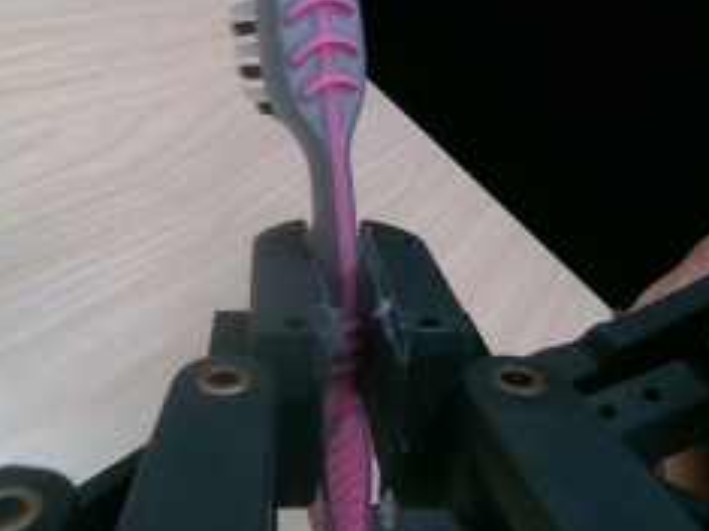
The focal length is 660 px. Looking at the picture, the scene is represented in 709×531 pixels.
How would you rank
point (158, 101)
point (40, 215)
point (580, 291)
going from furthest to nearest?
point (580, 291)
point (158, 101)
point (40, 215)

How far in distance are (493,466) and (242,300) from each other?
0.770ft

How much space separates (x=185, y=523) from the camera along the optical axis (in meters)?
0.053

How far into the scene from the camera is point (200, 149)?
0.341 m

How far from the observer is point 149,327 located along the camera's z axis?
0.833 feet

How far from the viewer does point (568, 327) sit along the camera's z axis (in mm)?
449

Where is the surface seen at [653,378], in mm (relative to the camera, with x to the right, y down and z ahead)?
(63, 24, 150)

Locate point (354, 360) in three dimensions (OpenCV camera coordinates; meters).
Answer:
(0.000, 0.013, 0.095)

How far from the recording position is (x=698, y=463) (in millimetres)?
160

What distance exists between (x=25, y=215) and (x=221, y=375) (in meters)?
0.215

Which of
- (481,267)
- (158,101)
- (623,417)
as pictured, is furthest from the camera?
(481,267)

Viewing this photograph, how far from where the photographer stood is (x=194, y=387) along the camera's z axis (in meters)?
0.069

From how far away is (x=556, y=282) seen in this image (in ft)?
1.570

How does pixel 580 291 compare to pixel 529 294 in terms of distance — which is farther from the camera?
pixel 580 291

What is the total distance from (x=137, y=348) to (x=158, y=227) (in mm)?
66

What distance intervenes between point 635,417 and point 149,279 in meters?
0.191

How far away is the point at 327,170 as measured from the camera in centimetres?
9.0

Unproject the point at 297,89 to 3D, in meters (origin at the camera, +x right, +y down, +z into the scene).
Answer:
(-0.008, -0.024, 0.088)

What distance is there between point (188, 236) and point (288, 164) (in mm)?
102

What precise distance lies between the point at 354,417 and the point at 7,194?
0.708 ft

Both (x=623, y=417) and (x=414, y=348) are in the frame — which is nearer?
(x=414, y=348)

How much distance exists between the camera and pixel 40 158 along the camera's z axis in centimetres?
27.2

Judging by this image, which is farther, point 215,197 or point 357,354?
point 215,197
